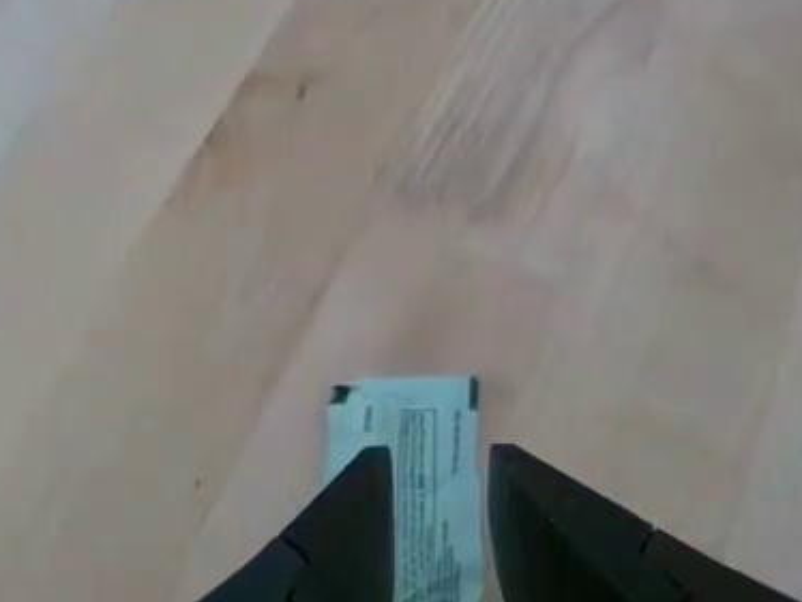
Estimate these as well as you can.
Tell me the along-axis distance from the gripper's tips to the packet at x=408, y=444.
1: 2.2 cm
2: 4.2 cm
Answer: 1
